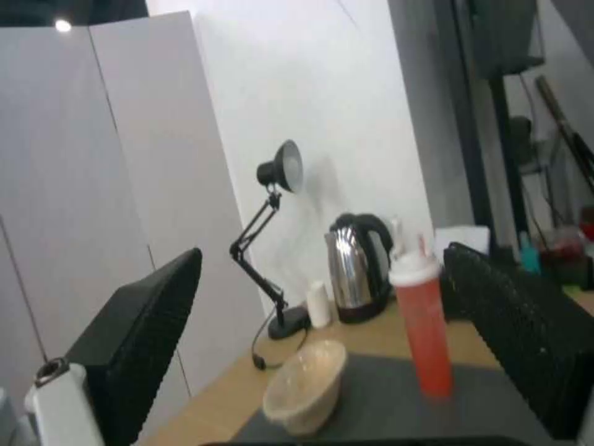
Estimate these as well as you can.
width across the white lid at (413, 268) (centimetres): 5.8
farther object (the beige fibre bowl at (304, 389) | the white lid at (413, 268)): beige fibre bowl
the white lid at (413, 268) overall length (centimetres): 8.2
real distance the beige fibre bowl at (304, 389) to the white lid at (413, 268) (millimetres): 306
